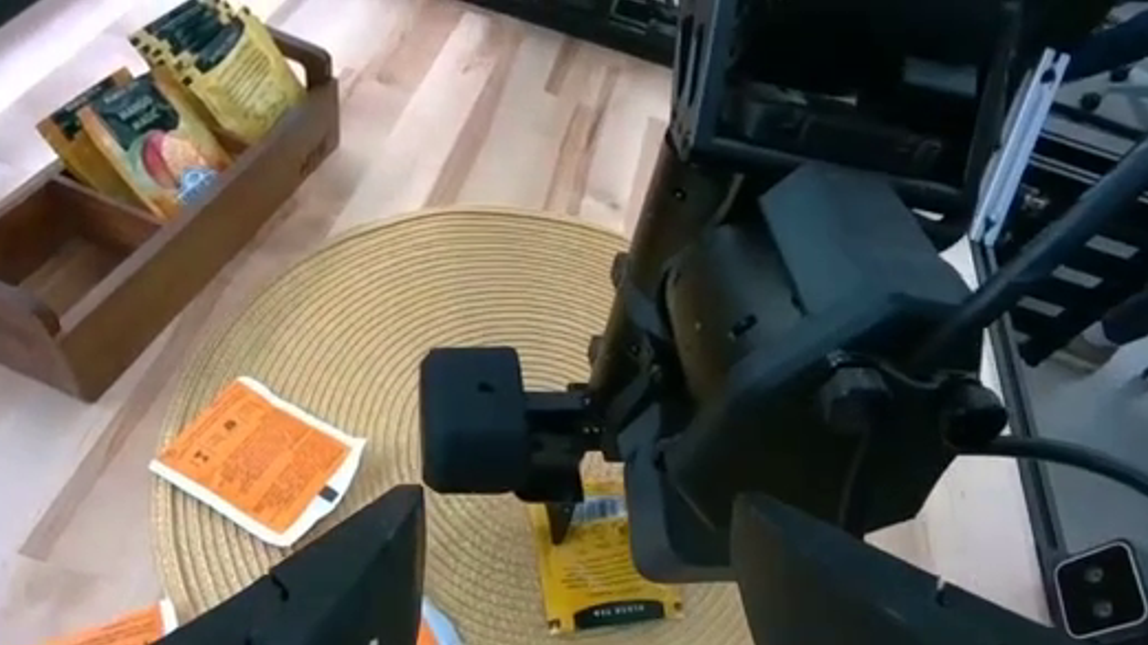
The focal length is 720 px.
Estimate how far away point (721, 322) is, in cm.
16.6
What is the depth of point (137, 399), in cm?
34.9
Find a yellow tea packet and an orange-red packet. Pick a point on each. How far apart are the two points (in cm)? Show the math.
Yellow tea packet: pixel (598, 595), depth ≈ 33.0 cm
Orange-red packet: pixel (256, 458), depth ≈ 33.6 cm
Difference across the image ≈ 17.2 cm
Depth difference = 33.6 - 33.0 = 0.6 cm
Distance = sqrt(difference across the image^2 + depth difference^2) = sqrt(17.2^2 + 0.6^2) = 17.2 cm
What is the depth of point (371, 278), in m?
0.42
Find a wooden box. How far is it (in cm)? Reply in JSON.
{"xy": [60, 282], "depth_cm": 37.2}
